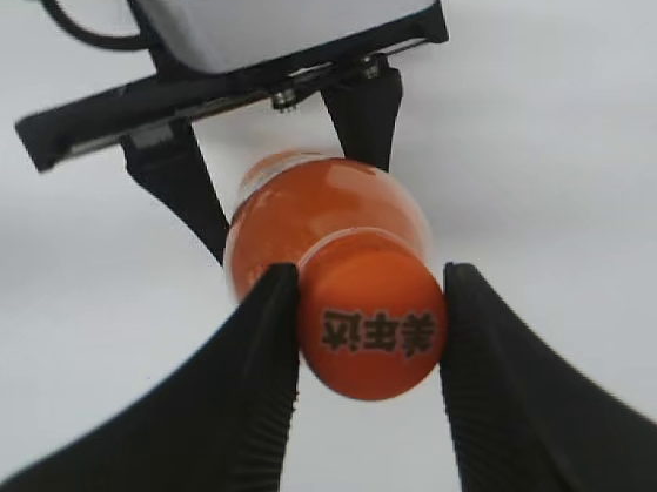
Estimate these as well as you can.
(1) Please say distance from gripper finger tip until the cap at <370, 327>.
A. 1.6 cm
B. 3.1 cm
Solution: A.
